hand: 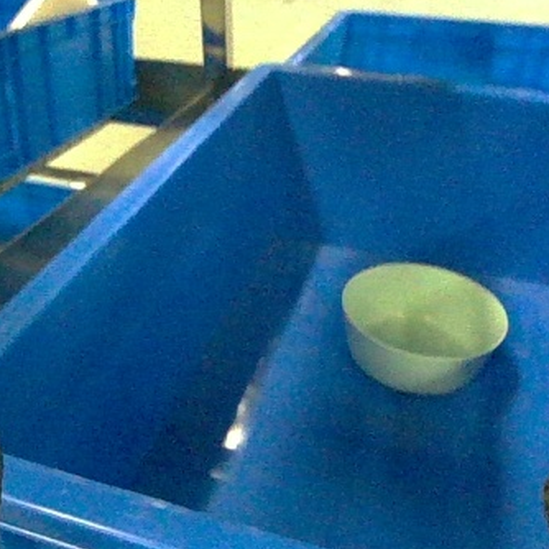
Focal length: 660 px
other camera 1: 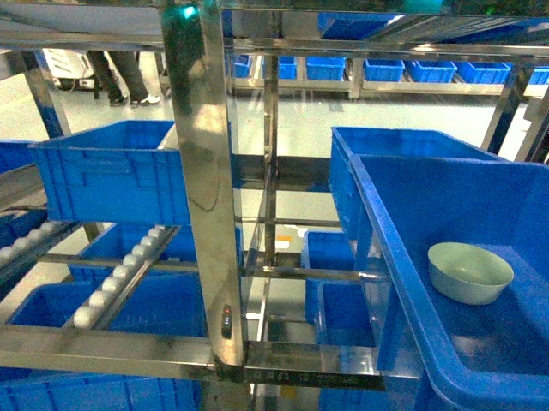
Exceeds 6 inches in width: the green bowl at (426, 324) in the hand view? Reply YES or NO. NO
